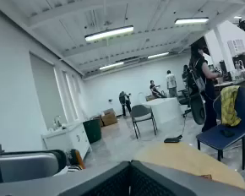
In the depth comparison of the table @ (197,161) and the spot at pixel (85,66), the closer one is the table @ (197,161).
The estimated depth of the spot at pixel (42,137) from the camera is 185 centimetres.
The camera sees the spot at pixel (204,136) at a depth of 107 centimetres.
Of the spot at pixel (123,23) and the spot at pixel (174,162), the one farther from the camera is the spot at pixel (123,23).
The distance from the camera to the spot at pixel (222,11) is 287 centimetres.
